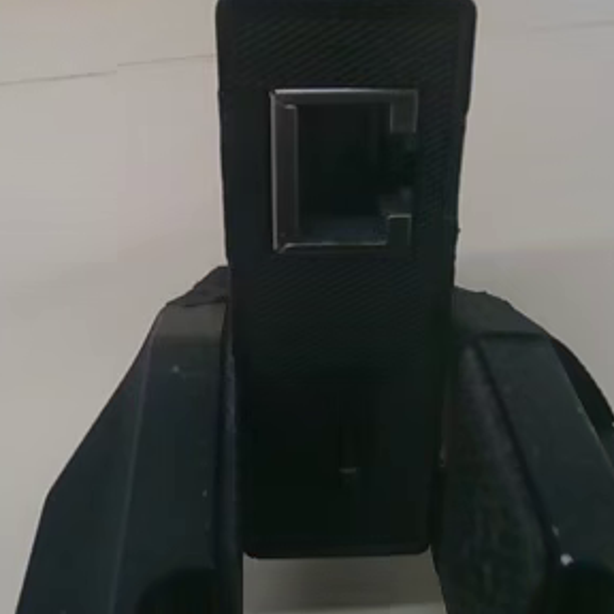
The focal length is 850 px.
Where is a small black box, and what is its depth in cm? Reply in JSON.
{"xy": [346, 35], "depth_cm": 6.9}
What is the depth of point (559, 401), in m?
0.07
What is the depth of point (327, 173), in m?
0.07
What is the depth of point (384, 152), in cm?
7.2
